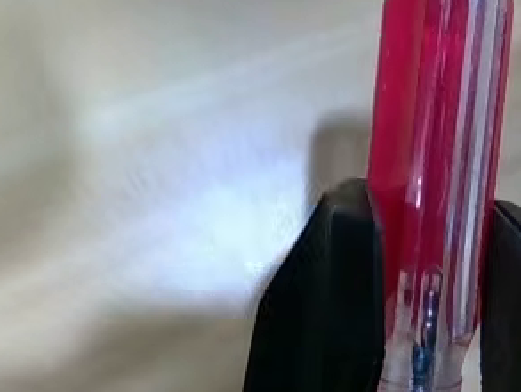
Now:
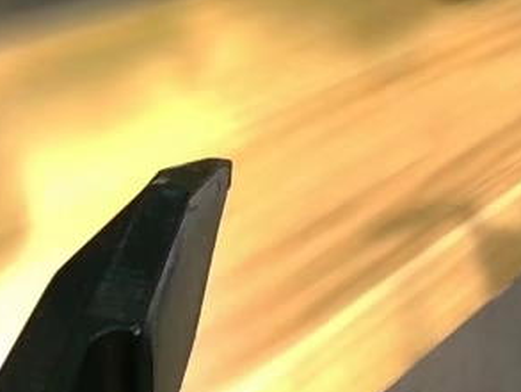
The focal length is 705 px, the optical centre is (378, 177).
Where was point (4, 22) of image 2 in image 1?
out of view
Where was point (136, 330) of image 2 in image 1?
on the gripper
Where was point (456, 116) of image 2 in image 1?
out of view
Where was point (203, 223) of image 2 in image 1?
on the gripper
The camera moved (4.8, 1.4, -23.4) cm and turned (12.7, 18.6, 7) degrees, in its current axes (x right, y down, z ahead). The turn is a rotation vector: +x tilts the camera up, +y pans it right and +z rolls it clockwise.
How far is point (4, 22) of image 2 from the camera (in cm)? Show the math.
Same point in image 1: out of view, so can't triangulate
Estimated depth ≈ 36.0 cm
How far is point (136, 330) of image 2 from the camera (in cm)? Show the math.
Same point in image 1: it moves with the camera, so can't triangulate
Estimated depth ≈ 8.1 cm
